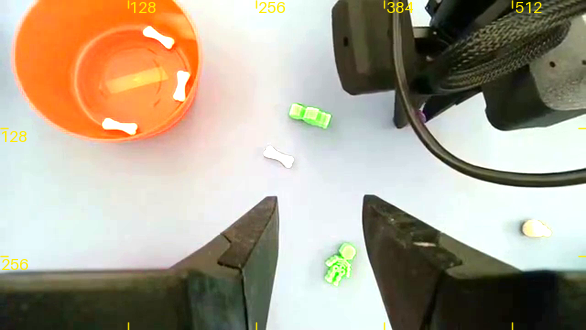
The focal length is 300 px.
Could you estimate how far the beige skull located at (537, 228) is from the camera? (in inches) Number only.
10.9
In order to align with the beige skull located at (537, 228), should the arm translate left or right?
right
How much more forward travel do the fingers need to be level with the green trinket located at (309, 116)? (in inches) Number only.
6.0
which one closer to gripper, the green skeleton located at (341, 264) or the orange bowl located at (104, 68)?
green skeleton
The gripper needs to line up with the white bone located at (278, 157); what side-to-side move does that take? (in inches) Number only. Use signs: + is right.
-0.9
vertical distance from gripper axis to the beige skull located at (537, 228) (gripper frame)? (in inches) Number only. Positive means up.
-3.9
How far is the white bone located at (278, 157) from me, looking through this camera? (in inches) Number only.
10.0
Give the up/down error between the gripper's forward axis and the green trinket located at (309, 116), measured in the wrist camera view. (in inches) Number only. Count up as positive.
0.2
